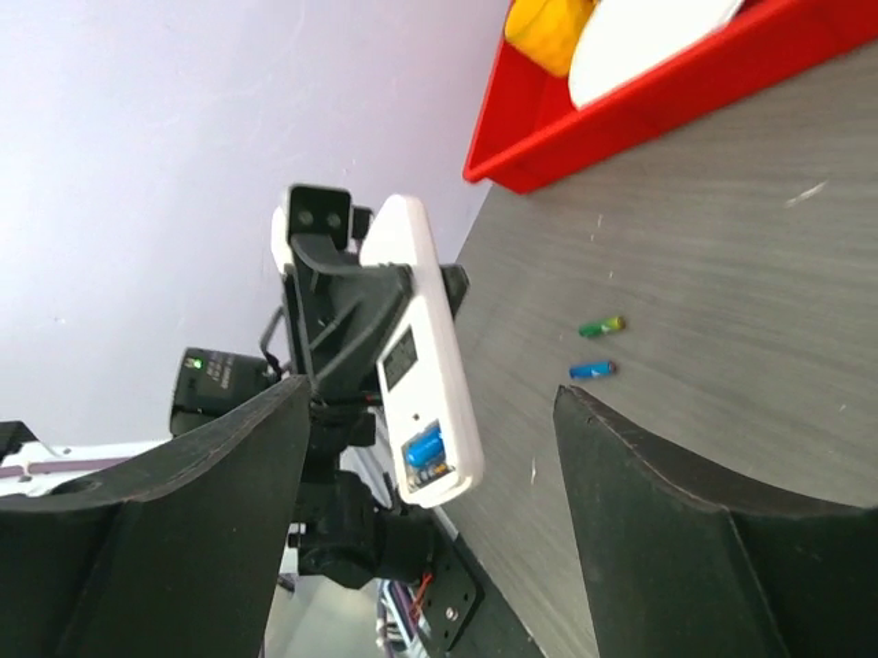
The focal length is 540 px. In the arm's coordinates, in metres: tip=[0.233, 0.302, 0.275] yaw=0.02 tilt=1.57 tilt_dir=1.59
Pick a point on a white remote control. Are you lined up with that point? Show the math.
White remote control: at (425, 391)
Going straight down, the gripper lands at: (853, 562)
Error right in the picture ~ -0.043 m
Error up in the picture ~ 0.035 m
Picture right, in the arm's axes = (cos(yaw), sin(yaw)) = (cos(0.02), sin(0.02)) = (1.000, 0.020)
Picture up, in the arm's axes = (-sin(yaw), cos(yaw)) = (-0.020, 1.000)
Move = error right * picture right + error up * picture up = -0.043 * (1.000, 0.020) + 0.035 * (-0.020, 1.000) = (-0.044, 0.034) m
Target = tip + move = (0.233, 0.302) + (-0.044, 0.034) = (0.189, 0.336) m
Distance to move = sqrt((-0.044)**2 + 0.034**2) = 0.056 m
Lined up (within 0.02 m)? 0.056 >= 0.02, so no
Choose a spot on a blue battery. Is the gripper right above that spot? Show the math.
Blue battery: at (428, 446)
Going straight down, the gripper lands at: (853, 562)
Error right in the picture ~ -0.053 m
Error up in the picture ~ 0.018 m
Picture right, in the arm's axes = (cos(yaw), sin(yaw)) = (cos(0.02), sin(0.02)) = (1.000, 0.020)
Picture up, in the arm's axes = (-sin(yaw), cos(yaw)) = (-0.020, 1.000)
Move = error right * picture right + error up * picture up = -0.053 * (1.000, 0.020) + 0.018 * (-0.020, 1.000) = (-0.053, 0.017) m
Target = tip + move = (0.233, 0.302) + (-0.053, 0.017) = (0.180, 0.319) m
Distance to move = sqrt((-0.053)**2 + 0.017**2) = 0.056 m
Lined up (within 0.02 m)? 0.056 >= 0.02, so no
